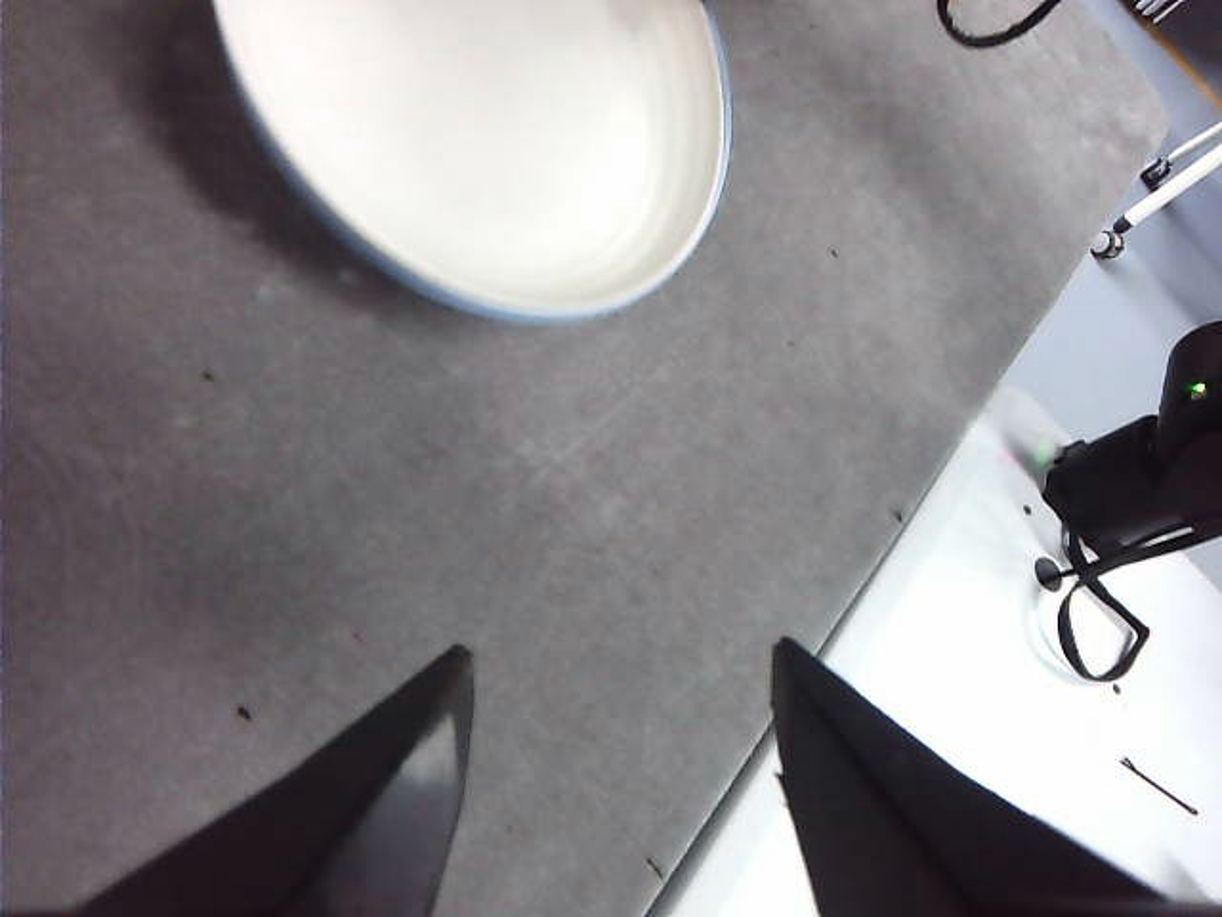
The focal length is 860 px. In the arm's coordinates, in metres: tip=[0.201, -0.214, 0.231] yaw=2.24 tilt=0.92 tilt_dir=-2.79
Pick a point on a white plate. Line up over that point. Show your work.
White plate: at (524, 153)
Spot straight below the gripper: (390, 824)
Gap right in the picture: about 0.016 m
Gap up in the picture: about 0.273 m
Picture right, in the arm's axes = (cos(yaw), sin(yaw)) = (cos(2.24), sin(2.24)) = (-0.620, 0.784)
Picture up, in the arm's axes = (-sin(yaw), cos(yaw)) = (-0.784, -0.620)
Move = gap right * picture right + gap up * picture up = 0.016 * (-0.620, 0.784) + 0.273 * (-0.784, -0.620) = (-0.224, -0.157) m
Target = tip + move = (0.201, -0.214) + (-0.224, -0.157) = (-0.023, -0.371) m
Length of the move = sqrt((-0.224)^2 + (-0.157)^2) = 0.274 m
Lined up to begin with (within 0.02 m)? 0.274 >= 0.02, so no
